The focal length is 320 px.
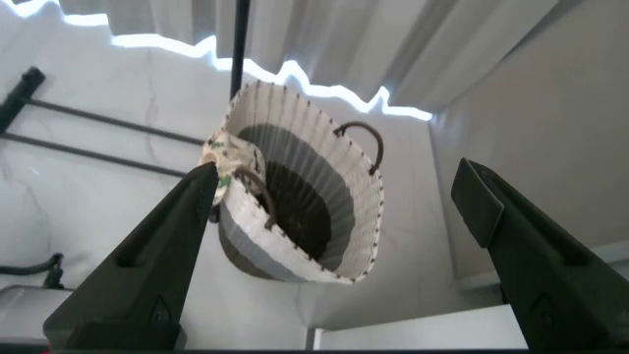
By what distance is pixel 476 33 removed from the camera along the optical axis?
112.7cm

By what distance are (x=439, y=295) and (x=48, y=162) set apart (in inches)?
54.40

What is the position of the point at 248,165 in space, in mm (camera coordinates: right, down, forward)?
(-123, -21, 621)

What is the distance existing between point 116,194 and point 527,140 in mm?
1347

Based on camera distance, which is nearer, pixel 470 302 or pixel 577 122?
pixel 577 122

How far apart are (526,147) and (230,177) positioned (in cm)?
97.7

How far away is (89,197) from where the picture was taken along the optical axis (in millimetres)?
969

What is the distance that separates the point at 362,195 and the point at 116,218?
744 millimetres

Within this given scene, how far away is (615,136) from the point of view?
82.0 cm

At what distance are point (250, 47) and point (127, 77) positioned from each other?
0.47 meters

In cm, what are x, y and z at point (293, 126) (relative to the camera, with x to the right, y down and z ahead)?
(-5.0, -13.9, 88.2)

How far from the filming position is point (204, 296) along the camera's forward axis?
0.94 m

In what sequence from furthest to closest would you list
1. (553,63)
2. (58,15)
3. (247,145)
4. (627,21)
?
(58,15), (553,63), (627,21), (247,145)

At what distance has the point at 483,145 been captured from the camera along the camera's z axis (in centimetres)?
121.7

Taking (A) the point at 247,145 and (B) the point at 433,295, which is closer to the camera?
(A) the point at 247,145

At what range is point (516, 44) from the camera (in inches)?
45.84

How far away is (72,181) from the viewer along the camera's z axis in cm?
97.4

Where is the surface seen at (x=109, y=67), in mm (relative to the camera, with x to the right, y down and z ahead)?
(-753, -407, 1175)

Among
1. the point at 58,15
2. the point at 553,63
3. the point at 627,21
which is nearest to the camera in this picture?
the point at 627,21

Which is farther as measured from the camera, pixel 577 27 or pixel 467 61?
pixel 467 61

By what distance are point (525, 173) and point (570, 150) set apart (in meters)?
0.14

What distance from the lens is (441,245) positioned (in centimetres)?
124.6

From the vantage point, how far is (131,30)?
4.020 feet
